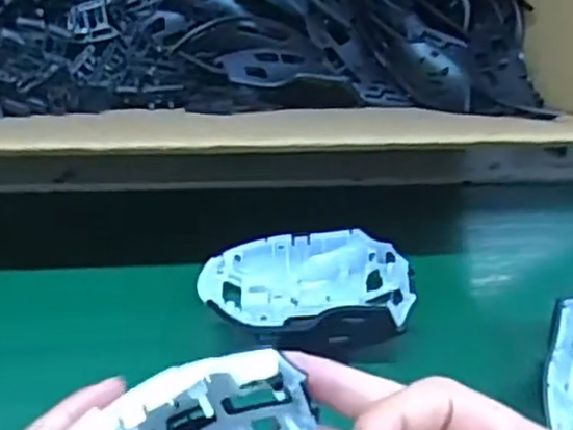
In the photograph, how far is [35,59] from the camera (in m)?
0.43

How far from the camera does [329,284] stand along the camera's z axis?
1.411 feet

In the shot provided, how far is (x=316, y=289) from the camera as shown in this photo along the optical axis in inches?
16.92

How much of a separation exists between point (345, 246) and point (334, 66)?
13.9 cm

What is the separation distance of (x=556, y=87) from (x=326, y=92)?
0.14 meters

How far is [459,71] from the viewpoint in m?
0.47

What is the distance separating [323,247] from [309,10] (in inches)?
6.60

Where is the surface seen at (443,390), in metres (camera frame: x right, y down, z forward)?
(0.050, 0.057, 0.240)

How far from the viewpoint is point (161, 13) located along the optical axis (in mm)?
497

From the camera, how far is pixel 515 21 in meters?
0.49

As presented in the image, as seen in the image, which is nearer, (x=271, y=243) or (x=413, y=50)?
(x=271, y=243)

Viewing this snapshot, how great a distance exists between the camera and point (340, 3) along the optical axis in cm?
49.7

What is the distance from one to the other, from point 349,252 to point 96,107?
0.581 feet

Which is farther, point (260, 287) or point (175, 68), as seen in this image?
point (175, 68)

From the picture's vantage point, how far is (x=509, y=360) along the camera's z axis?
41.2 cm

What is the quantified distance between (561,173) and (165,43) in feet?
1.03

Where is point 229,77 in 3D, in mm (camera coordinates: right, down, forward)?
(-37, -87, 462)

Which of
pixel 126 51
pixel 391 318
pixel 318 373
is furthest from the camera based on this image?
pixel 126 51

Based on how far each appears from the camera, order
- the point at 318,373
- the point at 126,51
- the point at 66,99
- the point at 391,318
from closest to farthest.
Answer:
1. the point at 318,373
2. the point at 391,318
3. the point at 66,99
4. the point at 126,51

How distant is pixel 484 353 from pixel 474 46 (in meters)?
0.20

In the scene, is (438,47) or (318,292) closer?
(318,292)

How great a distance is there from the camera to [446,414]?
0.24 meters

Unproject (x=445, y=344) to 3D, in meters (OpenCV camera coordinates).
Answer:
(0.090, 0.074, 0.428)
